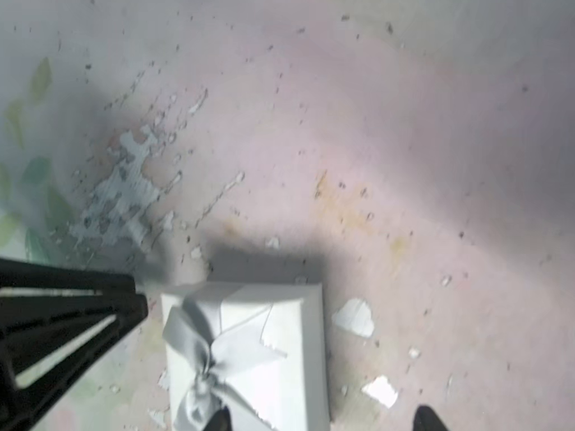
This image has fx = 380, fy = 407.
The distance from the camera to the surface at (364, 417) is 19 cm.
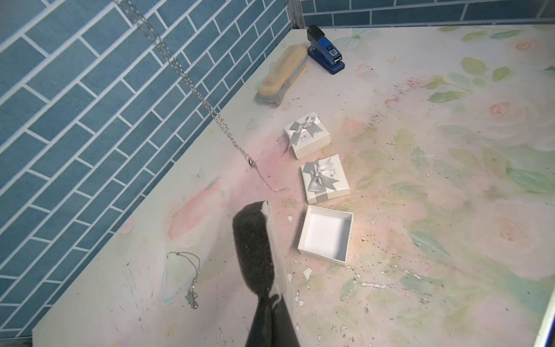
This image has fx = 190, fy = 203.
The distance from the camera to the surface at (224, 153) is 51 cm.
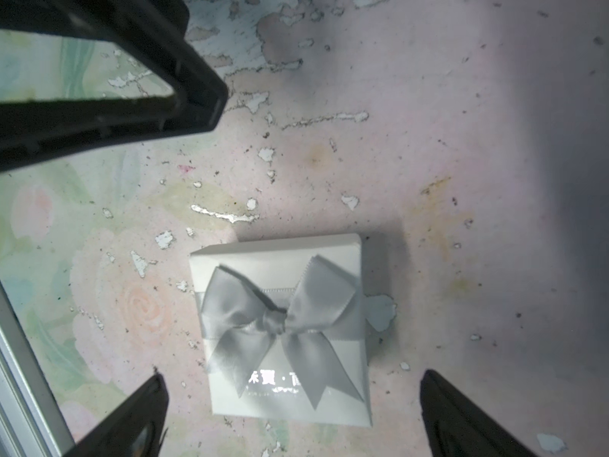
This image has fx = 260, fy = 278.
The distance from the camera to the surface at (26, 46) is 15 cm.
